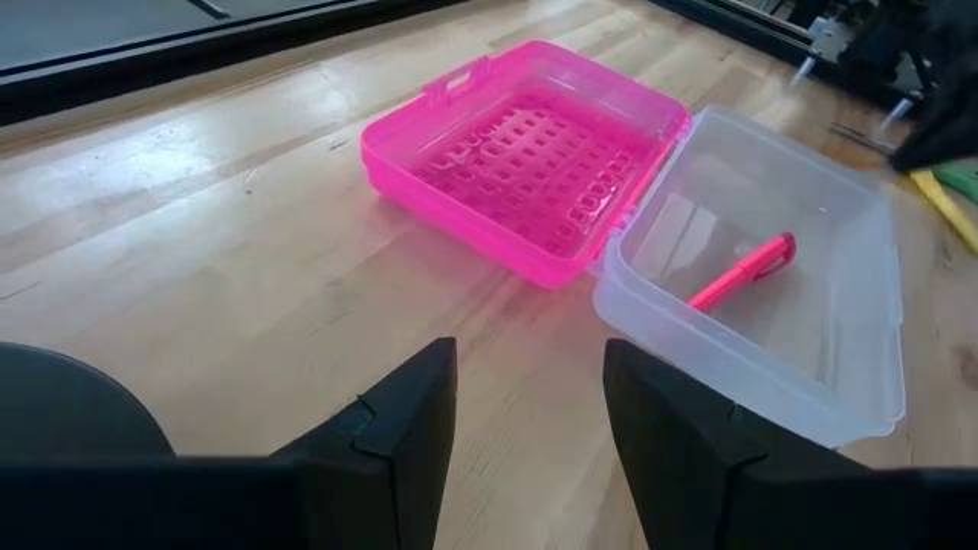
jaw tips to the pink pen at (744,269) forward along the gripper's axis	0.15 m.
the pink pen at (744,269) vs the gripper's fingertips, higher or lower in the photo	Higher.
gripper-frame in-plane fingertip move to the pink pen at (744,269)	0.12 m right, 0.03 m down.
